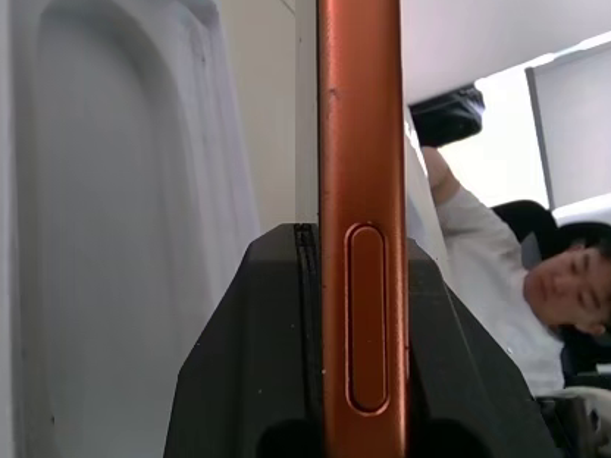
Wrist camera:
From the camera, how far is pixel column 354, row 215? Somewhere near 0.061m.
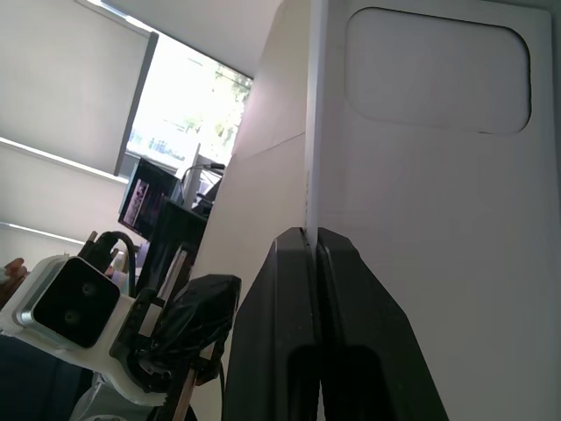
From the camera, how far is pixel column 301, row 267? Somewhere near 0.072m.
